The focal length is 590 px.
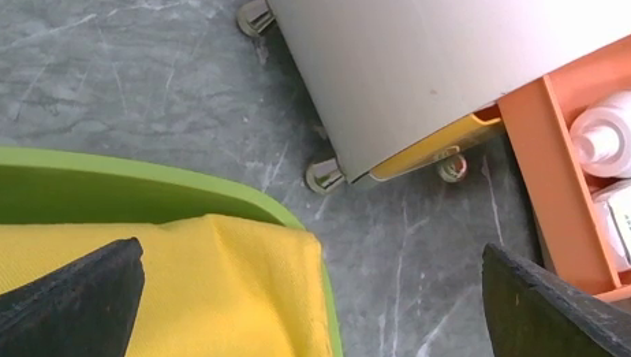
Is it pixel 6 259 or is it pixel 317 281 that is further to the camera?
pixel 317 281

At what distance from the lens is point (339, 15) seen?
0.32m

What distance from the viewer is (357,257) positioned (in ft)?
1.41

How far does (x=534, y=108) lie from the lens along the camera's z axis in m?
0.26

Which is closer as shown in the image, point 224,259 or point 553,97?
point 553,97

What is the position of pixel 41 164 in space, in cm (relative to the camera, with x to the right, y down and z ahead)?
(-11.6, -0.6, 25.4)

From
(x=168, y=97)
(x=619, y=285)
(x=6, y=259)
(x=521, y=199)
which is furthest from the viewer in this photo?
(x=521, y=199)

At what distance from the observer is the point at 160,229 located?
277 mm

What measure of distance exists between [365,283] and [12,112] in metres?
0.25

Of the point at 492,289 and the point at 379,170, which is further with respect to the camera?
the point at 379,170

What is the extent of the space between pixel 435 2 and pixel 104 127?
208mm

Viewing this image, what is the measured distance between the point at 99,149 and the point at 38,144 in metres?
0.03

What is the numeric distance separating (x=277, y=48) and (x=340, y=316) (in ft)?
0.67

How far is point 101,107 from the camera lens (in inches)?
14.26

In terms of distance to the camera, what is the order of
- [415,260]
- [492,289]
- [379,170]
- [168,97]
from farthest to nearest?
[415,260] > [168,97] > [379,170] > [492,289]

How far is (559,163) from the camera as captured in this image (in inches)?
10.27

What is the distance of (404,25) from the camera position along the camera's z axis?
11.34 inches

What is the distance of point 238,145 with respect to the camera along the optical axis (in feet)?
1.33

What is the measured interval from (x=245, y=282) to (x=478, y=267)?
26.9 cm

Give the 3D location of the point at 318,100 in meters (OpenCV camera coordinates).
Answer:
(0.003, -0.048, 0.364)

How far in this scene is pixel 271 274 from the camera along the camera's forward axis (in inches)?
11.35

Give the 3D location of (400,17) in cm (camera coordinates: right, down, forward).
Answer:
(4.2, -7.9, 28.9)

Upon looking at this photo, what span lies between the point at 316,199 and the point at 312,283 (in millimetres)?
145
